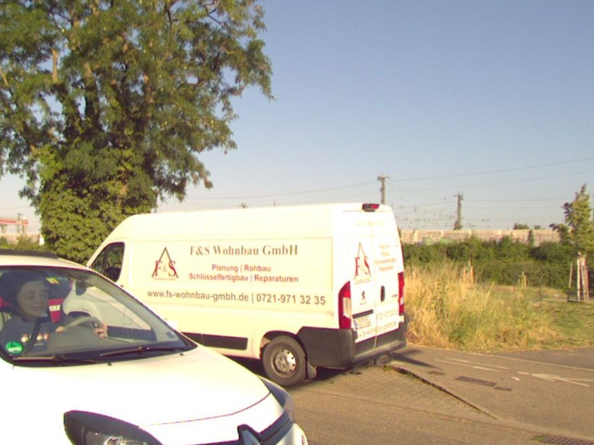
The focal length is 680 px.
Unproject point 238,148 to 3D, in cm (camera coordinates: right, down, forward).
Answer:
(-195, -237, 2231)

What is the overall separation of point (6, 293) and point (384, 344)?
6855 mm

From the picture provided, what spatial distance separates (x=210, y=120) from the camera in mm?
19856

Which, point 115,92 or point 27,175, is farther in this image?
point 27,175

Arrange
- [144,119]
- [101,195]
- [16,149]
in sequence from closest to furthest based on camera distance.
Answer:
1. [144,119]
2. [101,195]
3. [16,149]

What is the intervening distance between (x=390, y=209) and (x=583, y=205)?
1126 inches

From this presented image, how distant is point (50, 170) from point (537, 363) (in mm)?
14683

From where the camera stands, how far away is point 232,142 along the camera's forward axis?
22220 millimetres

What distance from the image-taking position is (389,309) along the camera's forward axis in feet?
33.5

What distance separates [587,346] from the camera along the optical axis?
1507cm

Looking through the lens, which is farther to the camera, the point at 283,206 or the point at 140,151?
the point at 140,151

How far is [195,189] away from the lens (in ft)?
72.5

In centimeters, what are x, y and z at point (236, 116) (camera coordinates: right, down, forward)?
(-227, -384, 2513)

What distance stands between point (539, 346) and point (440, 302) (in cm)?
189

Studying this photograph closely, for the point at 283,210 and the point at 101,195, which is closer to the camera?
the point at 283,210

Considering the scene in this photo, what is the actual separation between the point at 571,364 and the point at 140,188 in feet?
41.1

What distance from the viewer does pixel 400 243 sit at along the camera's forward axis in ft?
34.7

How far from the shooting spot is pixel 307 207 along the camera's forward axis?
9349 millimetres

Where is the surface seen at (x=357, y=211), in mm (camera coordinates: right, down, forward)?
(775, -140, 9491)

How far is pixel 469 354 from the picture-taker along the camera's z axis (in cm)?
1243

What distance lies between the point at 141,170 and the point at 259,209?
1223 centimetres

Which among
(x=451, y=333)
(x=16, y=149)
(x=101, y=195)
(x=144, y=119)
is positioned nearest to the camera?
(x=451, y=333)

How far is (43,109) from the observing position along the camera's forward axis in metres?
23.0
